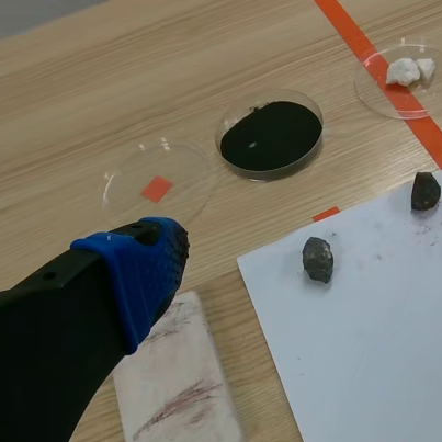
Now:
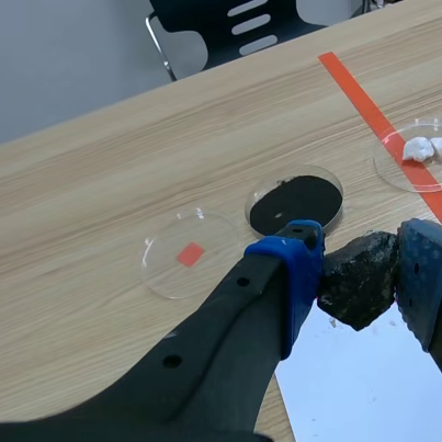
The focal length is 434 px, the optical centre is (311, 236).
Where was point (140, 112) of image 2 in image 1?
[89, 30]
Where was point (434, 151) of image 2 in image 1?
[421, 74]
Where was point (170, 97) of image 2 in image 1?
[122, 12]
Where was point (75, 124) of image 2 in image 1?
[11, 43]
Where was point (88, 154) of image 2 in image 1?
[31, 78]
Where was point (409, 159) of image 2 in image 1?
[393, 83]
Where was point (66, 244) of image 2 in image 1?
[14, 180]
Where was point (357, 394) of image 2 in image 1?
[342, 331]
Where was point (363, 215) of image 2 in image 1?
[344, 144]
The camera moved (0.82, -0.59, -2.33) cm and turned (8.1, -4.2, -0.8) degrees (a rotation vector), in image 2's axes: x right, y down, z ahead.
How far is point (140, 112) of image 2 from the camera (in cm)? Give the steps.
Match in image 1: (89, 30)
Lens distortion: small
Corrected for the turn = (89, 30) rotated by (-8.1, 4.2, 0.8) degrees = (140, 104)
Disparity in y = 104 - 112 = -8 px, too small to triangulate
Depth by eye: about 53.1 cm
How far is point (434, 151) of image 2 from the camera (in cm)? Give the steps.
Match in image 1: (421, 74)
Lens distortion: small
Corrected for the turn = (421, 74) rotated by (-8.1, 4.2, 0.8) degrees = (452, 140)
Disparity in x = 452 - 434 = 18 px
Pixels from centre = 452 - 311 = 141 px
Depth = (focal length * move right - pixels from centre * move ahead) / disparity = (434 * 0.82 - 141 * (-2.33)) / 18 = (355.88 - (-328.53)) / 18 = 684.41 / 18 = 38.0 cm
